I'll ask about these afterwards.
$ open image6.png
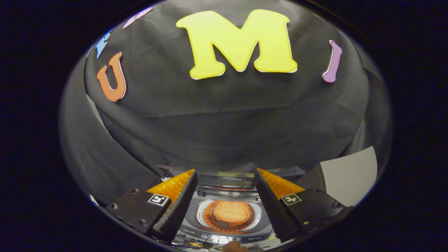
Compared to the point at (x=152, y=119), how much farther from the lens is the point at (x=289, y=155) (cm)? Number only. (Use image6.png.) 14.9
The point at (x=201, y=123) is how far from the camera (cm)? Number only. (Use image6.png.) 50.5
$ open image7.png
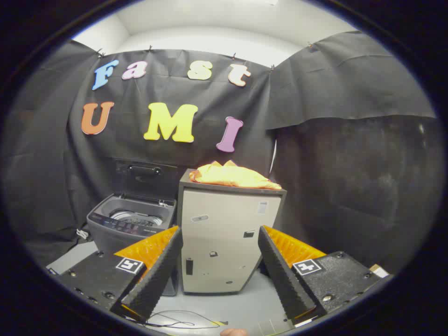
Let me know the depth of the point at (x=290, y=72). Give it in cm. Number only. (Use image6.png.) 30.5
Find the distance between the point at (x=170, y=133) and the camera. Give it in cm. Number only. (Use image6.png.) 57.2
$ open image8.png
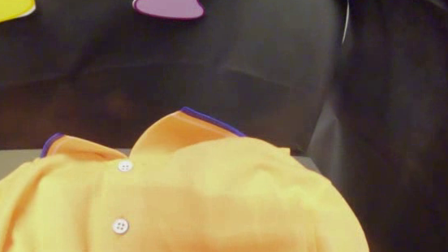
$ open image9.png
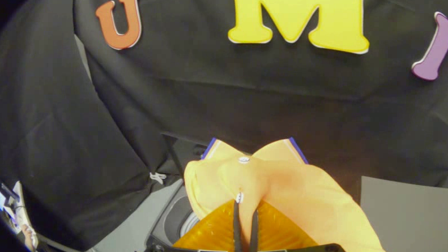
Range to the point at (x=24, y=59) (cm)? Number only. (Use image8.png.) 41.0
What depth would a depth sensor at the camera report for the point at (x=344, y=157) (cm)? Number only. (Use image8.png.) 52.5
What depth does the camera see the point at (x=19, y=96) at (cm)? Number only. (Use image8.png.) 44.5
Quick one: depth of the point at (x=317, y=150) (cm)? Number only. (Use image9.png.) 63.7
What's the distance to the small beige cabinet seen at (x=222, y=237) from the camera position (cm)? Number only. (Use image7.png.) 48.6
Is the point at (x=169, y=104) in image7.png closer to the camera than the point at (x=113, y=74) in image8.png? no
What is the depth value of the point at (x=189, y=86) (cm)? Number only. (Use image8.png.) 58.8
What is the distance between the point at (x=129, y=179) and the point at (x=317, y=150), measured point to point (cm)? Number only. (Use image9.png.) 125.0
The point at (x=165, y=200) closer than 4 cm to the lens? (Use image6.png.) no
